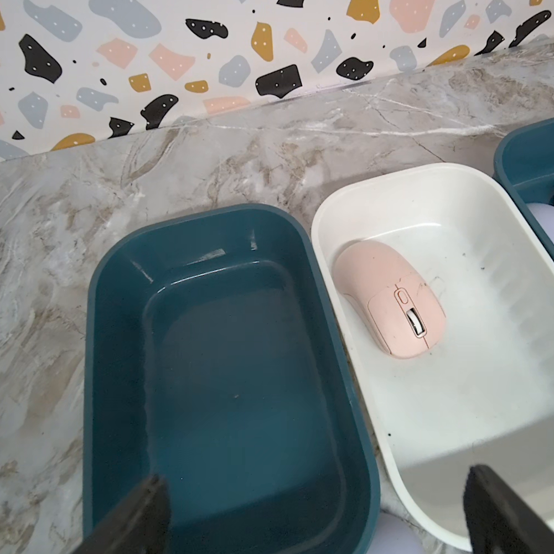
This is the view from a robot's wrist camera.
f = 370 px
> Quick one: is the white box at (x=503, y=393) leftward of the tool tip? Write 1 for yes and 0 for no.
0
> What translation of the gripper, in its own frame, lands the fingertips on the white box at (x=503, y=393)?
right 15.1 cm, down 11.7 cm and forward 15.8 cm
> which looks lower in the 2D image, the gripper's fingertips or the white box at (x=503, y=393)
the gripper's fingertips
